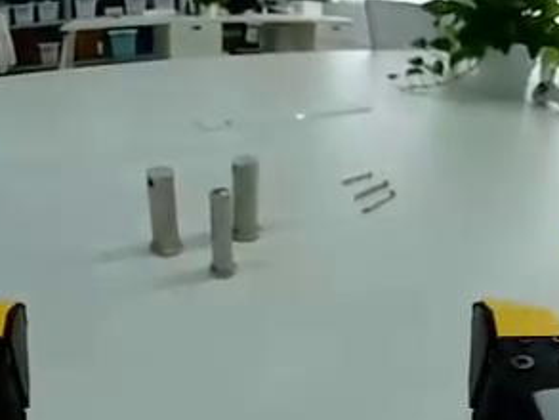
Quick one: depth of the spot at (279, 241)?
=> 319 mm.
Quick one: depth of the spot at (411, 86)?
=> 833 mm.
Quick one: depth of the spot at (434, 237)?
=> 326 mm.
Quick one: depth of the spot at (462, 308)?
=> 251 mm.
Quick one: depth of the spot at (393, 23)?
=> 1390 mm.
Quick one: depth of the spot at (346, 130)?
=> 560 mm.
